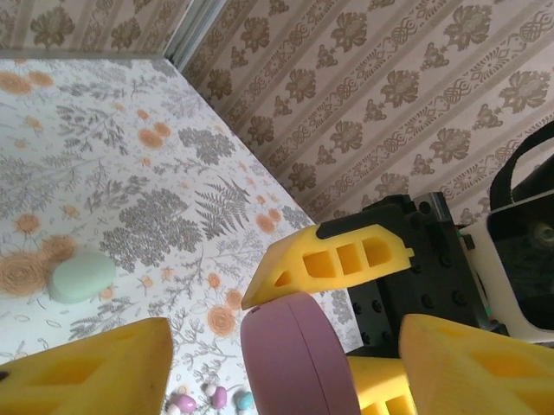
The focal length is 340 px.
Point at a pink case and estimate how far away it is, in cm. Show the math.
Pixel: (295, 359)
Edge pixels: (247, 375), (342, 350)
Apparent size = √((342 - 247)² + (375 - 350)²) = 98 px
Actual size ≈ 2.6 cm
Depth = focal length × actual size / apparent size = 340 × 2.6 / 98 = 9.0 cm
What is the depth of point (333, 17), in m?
0.620
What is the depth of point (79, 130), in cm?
45.4
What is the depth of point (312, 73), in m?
0.671
